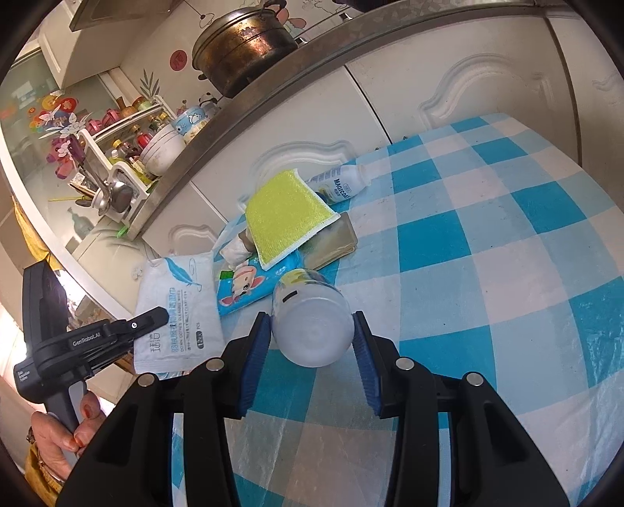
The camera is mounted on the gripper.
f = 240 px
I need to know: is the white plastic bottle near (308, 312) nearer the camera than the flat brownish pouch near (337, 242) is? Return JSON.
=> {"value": true}
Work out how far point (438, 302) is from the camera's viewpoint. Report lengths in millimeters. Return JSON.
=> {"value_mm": 135}
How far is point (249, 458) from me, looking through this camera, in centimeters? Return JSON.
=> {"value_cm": 12.0}
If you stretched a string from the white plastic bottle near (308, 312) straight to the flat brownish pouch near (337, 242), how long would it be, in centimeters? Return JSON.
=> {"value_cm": 12.7}
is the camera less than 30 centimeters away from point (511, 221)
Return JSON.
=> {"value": true}
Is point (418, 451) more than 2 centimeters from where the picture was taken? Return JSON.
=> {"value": true}
